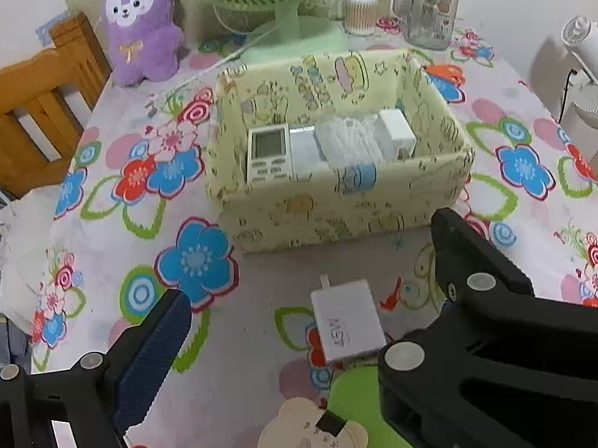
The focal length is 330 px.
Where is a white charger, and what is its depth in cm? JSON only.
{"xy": [347, 325], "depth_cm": 22.8}
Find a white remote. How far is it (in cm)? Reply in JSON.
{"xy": [268, 152], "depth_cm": 32.5}
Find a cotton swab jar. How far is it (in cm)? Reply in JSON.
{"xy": [360, 12], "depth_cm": 47.2}
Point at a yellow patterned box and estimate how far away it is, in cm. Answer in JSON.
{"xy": [342, 213], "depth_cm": 24.7}
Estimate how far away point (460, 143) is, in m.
0.233
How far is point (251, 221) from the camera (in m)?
0.240
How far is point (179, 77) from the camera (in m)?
0.472
